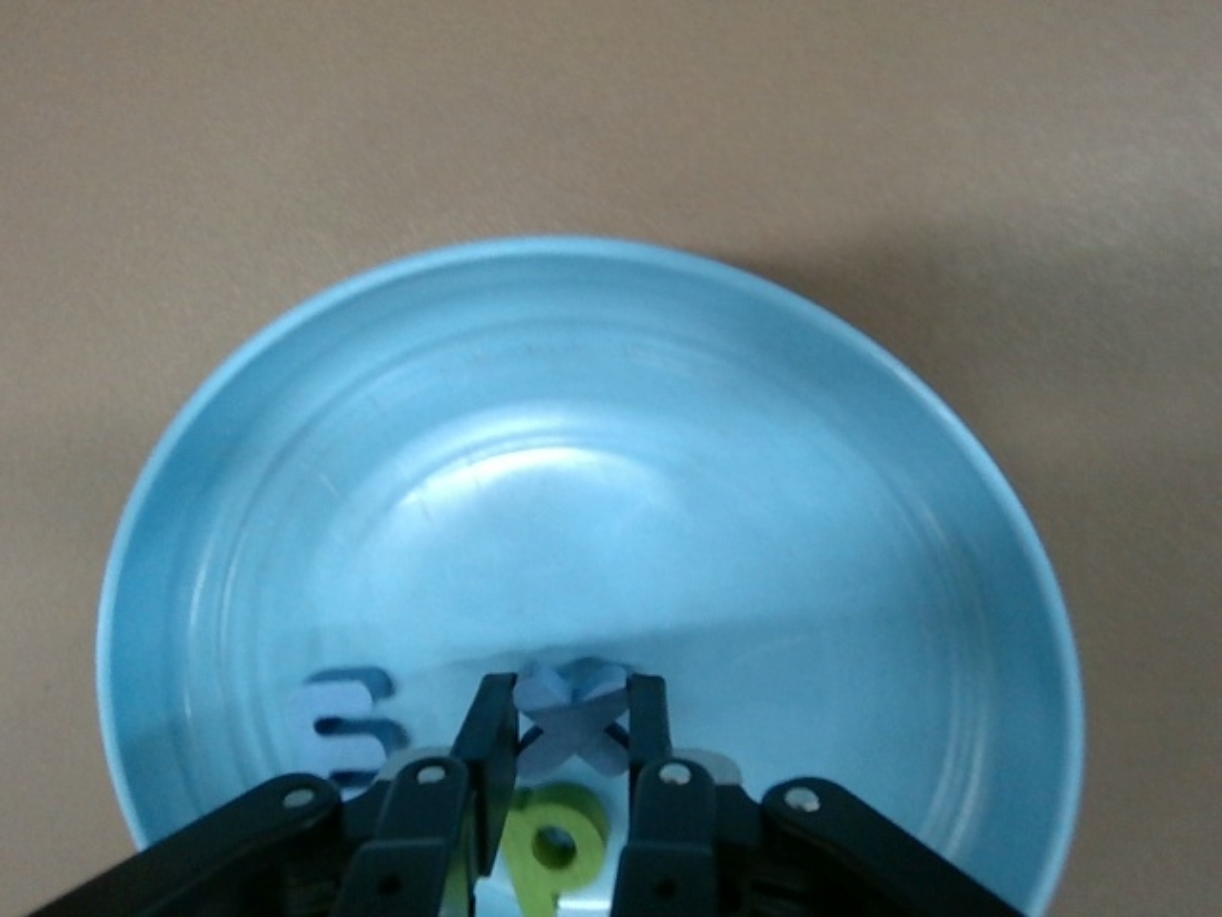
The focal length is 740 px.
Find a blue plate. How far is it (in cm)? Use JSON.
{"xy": [510, 453], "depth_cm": 16.2}
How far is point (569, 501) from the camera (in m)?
0.163
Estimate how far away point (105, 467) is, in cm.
17.9
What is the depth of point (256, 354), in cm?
14.0
